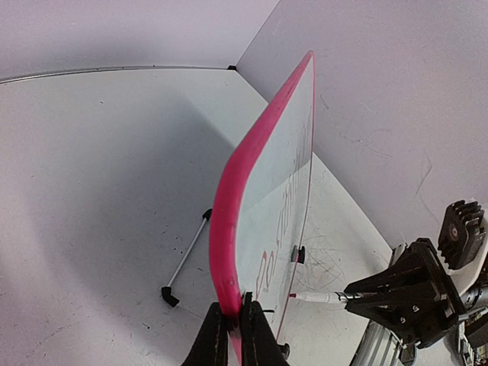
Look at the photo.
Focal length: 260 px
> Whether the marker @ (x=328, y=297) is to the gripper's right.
Yes.
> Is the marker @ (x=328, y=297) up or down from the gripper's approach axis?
Down.
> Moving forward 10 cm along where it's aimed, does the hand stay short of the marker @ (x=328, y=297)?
No.
